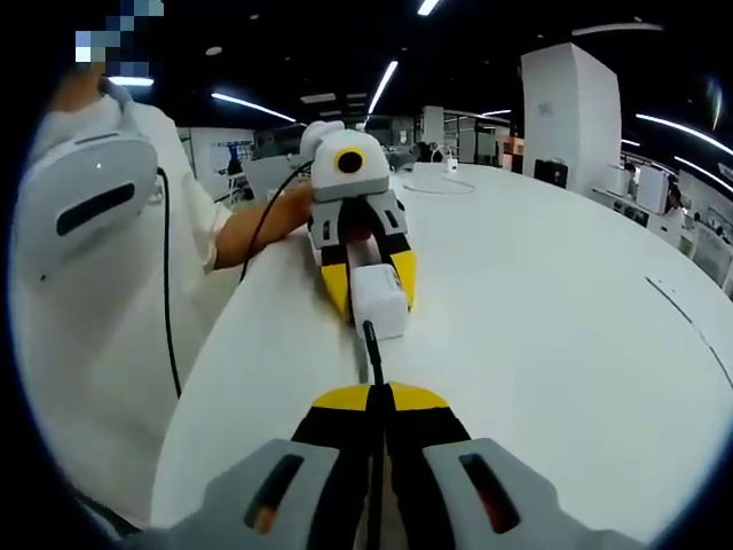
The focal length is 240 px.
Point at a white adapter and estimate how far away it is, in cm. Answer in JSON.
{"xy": [378, 295], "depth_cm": 16.0}
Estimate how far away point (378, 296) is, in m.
0.159
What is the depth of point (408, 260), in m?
0.204
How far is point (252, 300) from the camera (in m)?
0.218
